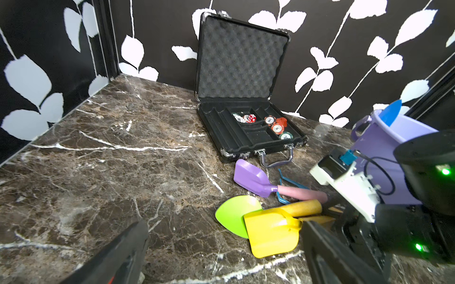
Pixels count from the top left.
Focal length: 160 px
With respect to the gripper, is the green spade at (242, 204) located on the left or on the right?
Right.
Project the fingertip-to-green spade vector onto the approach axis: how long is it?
~14.8 cm.
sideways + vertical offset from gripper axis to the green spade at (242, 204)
Right by 3.5 cm, down by 14.8 cm.
